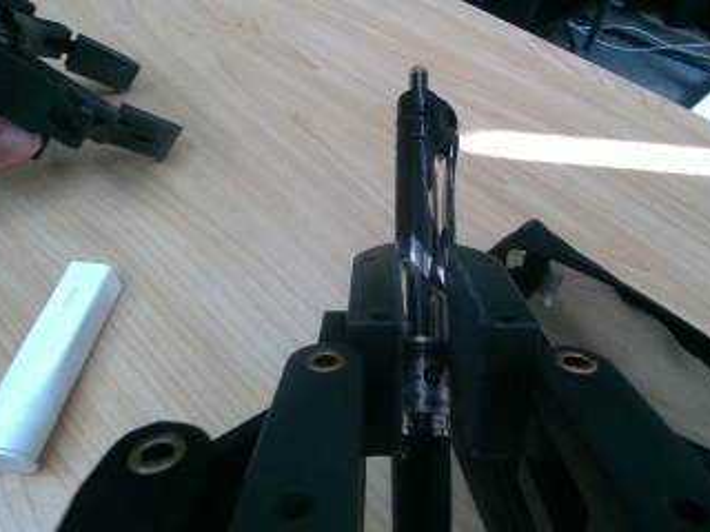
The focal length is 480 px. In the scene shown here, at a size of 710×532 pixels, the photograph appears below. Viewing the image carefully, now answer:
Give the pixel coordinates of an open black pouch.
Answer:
[624,311]

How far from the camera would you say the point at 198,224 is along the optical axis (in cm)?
27.2

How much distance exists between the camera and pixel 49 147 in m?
0.306

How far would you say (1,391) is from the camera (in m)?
0.187

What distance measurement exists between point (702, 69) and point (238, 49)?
6.013ft

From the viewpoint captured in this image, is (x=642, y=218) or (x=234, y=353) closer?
(x=234, y=353)

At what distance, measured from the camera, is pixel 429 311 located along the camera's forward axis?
0.320ft

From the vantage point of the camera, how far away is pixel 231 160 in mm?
308

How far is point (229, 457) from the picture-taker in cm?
6.5

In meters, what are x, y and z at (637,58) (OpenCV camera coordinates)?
(0.980, -0.719, 1.620)

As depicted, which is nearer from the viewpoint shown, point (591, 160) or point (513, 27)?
point (591, 160)

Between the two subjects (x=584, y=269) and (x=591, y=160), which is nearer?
(x=584, y=269)

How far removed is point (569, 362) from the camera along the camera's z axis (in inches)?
2.84

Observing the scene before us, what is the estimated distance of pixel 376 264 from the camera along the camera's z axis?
3.95 inches

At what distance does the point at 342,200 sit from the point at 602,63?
1.670 meters

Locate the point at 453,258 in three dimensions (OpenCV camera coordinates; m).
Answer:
(0.021, -0.002, 0.102)

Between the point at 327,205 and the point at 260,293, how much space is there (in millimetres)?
72

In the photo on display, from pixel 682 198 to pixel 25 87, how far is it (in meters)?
0.380
